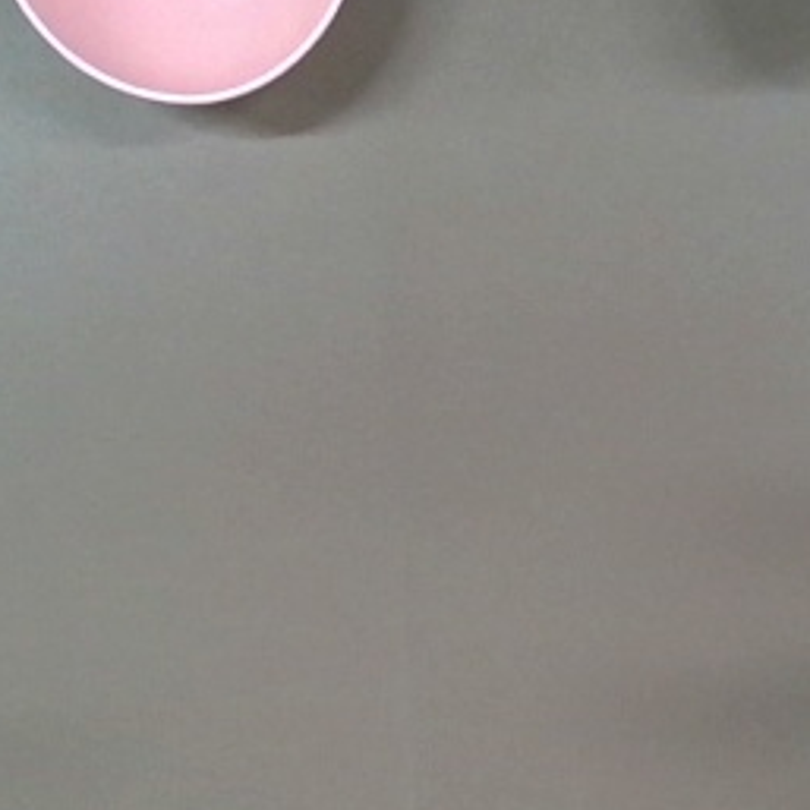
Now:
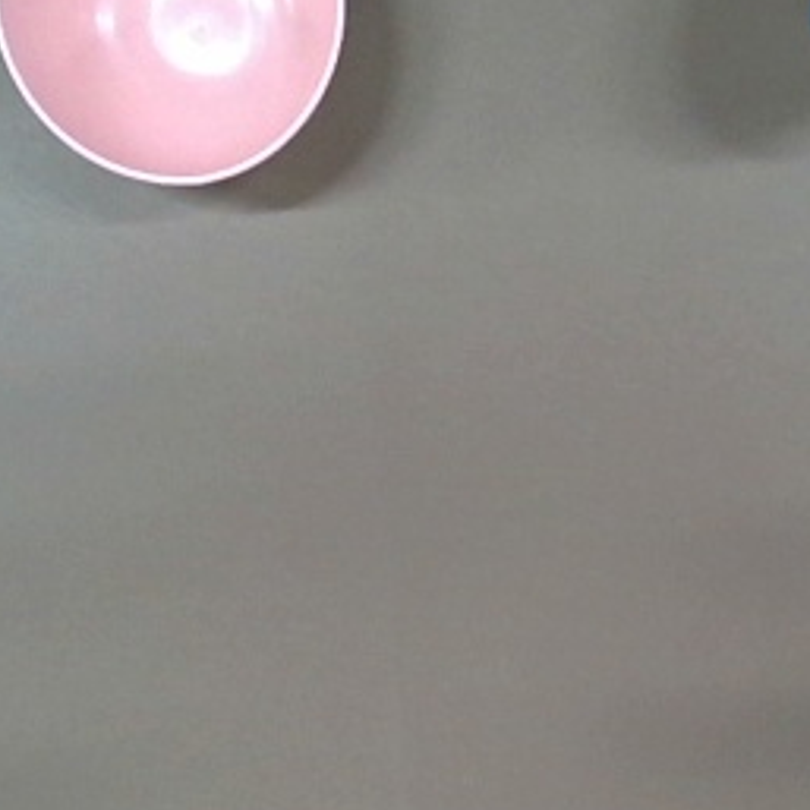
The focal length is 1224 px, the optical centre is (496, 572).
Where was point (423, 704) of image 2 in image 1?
[432, 654]
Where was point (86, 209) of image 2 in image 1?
[85, 131]
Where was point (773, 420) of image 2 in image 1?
[800, 364]
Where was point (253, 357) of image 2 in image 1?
[260, 290]
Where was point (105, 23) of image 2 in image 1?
out of view
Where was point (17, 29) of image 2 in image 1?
out of view
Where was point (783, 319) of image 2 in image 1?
out of view
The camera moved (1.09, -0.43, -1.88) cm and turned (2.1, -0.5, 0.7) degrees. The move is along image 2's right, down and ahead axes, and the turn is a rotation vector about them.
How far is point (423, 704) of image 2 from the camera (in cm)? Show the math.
Same point in image 1: (432, 654)
Lens distortion: small
Without the rotation = (432, 654) rotated by (-2.1, 0.5, -0.7) degrees = (444, 700)
Disparity in x = 444 − 423 = 21 px
Pixels from centre = 444 − 496 = -52 px
Depth = (focal length × move right − pixels from centre × move ahead) ÷ disparity = (1224 × 1.09 − (-52) × (-1.88)) ÷ 21 = (1334.16 − 97.76) ÷ 21 = 1236.4 ÷ 21 = 58.9 cm
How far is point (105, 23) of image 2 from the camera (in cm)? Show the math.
Same point in image 1: out of view, so can't triangulate
Depth by eye ≈ 50.2 cm
